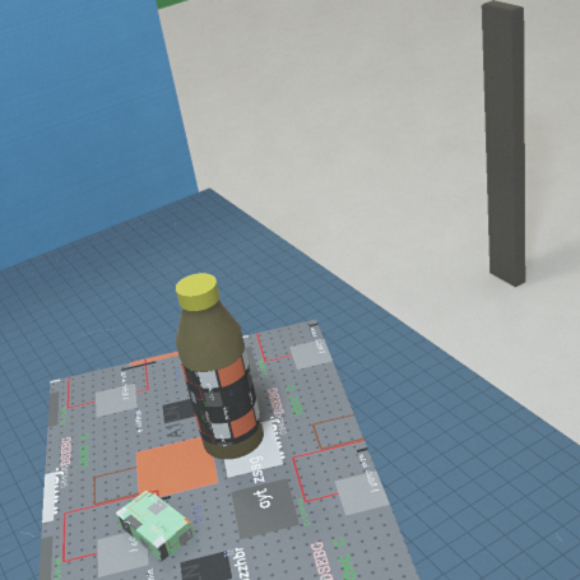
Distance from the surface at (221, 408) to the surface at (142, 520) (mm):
101 millimetres
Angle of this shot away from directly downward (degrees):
58 degrees
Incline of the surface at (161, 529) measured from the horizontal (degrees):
0 degrees
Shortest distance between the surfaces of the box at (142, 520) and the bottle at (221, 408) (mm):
62 millimetres
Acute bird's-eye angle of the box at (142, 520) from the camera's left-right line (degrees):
46 degrees
